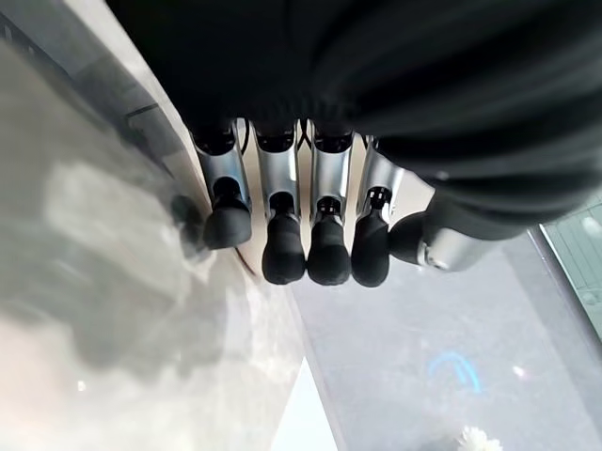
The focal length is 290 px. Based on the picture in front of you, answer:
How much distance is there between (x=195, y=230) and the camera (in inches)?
4.93

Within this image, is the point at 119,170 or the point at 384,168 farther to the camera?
the point at 384,168

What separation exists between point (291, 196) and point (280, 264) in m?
0.035

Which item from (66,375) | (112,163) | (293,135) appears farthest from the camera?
(293,135)

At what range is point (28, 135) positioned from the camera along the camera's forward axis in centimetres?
6.3

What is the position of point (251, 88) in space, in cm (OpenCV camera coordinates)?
(-1.3, -3.6, 6.9)

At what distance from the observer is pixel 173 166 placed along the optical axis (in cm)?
12.1

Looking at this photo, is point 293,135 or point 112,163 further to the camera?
point 293,135

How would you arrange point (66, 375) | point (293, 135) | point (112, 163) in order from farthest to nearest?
point (293, 135) → point (112, 163) → point (66, 375)

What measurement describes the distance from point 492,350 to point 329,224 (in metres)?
0.362

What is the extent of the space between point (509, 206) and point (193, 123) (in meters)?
0.088

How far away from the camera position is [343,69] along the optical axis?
0.187ft

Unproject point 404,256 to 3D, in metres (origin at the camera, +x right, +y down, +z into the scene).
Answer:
(0.042, 0.006, 0.127)

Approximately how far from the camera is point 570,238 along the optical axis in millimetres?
396

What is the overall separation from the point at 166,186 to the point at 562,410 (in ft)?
1.653

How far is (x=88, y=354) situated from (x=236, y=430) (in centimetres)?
7.1

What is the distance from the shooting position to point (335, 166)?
12.4 centimetres

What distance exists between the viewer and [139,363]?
0.079 meters

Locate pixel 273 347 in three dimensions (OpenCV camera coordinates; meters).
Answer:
(-0.023, 0.068, 0.190)

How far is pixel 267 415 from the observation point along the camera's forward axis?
151 mm

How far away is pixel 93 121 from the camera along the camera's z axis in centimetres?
8.3

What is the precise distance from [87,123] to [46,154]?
20 mm

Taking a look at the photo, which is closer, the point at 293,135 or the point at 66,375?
the point at 66,375
